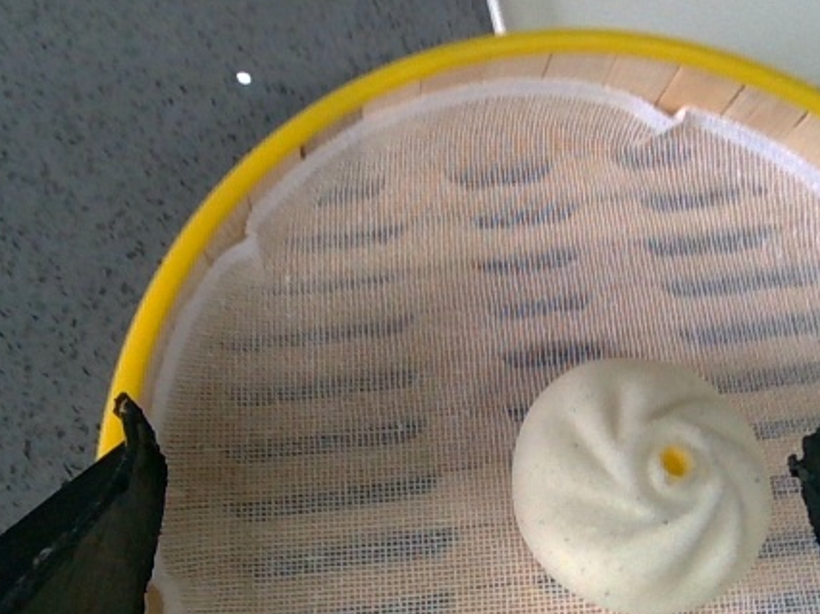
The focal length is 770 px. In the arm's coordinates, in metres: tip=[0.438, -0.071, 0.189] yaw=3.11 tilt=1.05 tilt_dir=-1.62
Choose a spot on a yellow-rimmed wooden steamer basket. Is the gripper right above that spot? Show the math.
Yellow-rimmed wooden steamer basket: pixel (497, 212)
Going straight down, the gripper lands at: (423, 577)
Error right in the picture ≈ 0.019 m
Error up in the picture ≈ 0.093 m
Picture right, in the arm's axes = (cos(yaw), sin(yaw)) = (cos(3.11), sin(3.11)) = (-1.000, 0.032)
Picture up, in the arm's axes = (-sin(yaw), cos(yaw)) = (-0.032, -1.000)
Move = error right × picture right + error up × picture up = 0.019 × (-1.000, 0.032) + 0.093 × (-0.032, -1.000) = (-0.022, -0.092) m
Target = tip + move = (0.438, -0.071) + (-0.022, -0.092) = (0.416, -0.163) m
Length of the move = √((-0.022)² + (-0.092)²) = 0.095 m
Lined up (within 0.02 m)? 0.095 ≥ 0.02, so no
